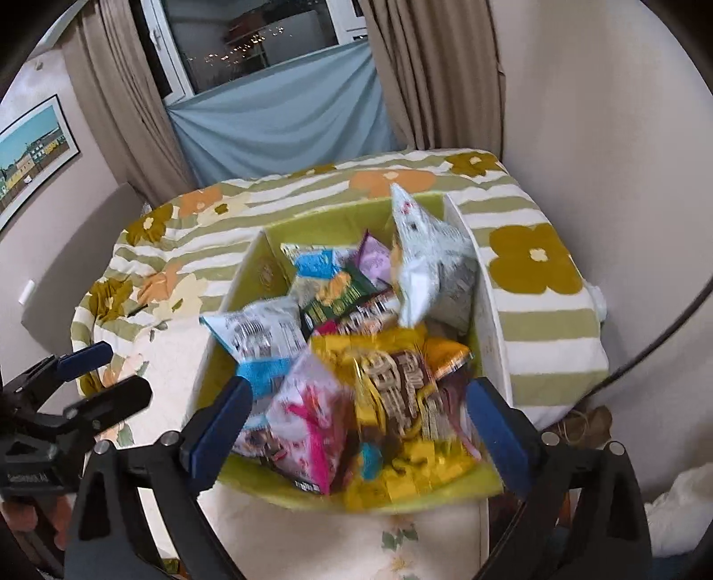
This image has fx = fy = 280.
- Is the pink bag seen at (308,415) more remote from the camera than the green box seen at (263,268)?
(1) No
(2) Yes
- 1
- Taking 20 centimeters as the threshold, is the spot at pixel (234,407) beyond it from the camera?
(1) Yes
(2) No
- 2
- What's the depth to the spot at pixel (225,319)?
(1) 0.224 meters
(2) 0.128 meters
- 1
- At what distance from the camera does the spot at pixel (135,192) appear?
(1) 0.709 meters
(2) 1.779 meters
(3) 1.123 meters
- 3
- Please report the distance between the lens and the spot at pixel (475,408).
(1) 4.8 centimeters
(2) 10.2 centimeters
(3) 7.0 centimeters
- 2
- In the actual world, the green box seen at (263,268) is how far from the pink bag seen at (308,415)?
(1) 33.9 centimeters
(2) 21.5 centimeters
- 2
